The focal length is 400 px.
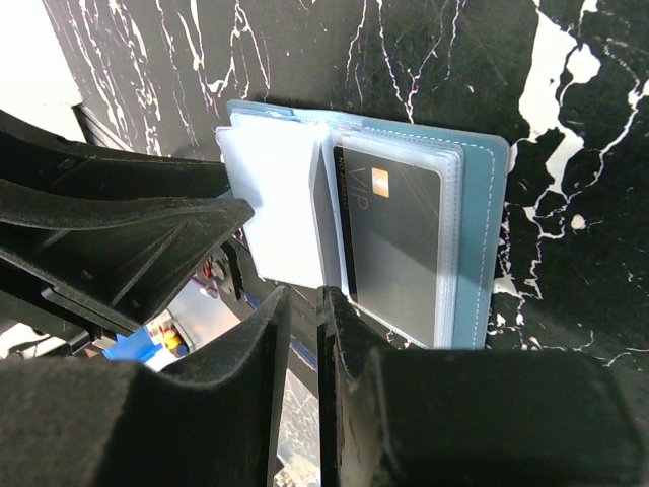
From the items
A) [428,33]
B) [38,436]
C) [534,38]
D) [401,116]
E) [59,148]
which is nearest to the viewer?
[38,436]

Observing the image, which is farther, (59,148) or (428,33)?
(59,148)

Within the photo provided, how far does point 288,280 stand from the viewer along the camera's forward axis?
0.23 m

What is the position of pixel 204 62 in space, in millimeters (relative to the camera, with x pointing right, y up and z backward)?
(-72, 111, -237)

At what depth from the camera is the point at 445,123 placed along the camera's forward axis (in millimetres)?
134

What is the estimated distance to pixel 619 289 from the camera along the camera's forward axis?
116 millimetres

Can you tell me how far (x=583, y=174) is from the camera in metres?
0.11

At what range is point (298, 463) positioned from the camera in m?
0.57

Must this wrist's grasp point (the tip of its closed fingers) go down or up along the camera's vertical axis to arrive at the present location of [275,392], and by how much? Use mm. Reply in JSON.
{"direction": "down", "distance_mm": 18}

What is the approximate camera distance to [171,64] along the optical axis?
0.27 m

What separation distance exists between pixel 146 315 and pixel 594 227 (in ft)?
0.61

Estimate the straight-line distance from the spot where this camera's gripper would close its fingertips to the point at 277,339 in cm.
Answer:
5.0

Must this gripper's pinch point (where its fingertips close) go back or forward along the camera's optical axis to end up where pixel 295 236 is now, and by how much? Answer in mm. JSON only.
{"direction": "forward", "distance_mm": 53}

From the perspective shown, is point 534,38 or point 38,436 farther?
point 534,38

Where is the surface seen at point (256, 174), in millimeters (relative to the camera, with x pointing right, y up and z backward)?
(-33, 35, -191)

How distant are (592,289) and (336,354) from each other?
0.295ft

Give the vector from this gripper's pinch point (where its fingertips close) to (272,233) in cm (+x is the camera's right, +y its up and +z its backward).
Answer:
(-2.0, 2.4, -6.2)

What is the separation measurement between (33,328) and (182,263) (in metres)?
0.07

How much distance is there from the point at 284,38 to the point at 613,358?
0.18 m

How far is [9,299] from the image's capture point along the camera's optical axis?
0.495ft

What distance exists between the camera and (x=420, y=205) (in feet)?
0.50

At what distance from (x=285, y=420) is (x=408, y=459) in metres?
0.52

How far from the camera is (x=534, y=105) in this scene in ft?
0.36

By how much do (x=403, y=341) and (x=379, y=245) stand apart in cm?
5.8

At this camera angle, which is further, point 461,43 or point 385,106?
point 385,106

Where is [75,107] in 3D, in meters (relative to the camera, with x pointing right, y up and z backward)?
(-0.361, 0.203, -0.570)

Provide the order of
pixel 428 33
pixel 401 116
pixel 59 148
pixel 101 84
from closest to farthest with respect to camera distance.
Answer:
1. pixel 428 33
2. pixel 401 116
3. pixel 59 148
4. pixel 101 84
